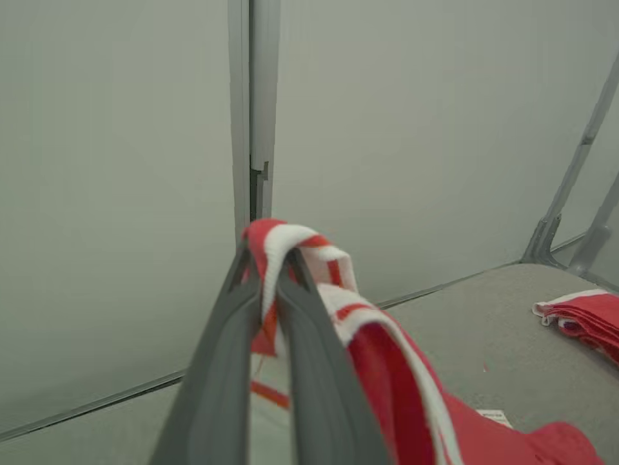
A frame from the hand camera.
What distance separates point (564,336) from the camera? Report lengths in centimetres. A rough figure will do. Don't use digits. forty-two centimetres
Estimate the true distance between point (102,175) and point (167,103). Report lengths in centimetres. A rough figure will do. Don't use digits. eleven centimetres
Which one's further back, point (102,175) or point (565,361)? point (565,361)
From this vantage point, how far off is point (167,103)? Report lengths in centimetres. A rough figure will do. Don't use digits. thirty-two centimetres
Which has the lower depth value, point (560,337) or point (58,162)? point (58,162)
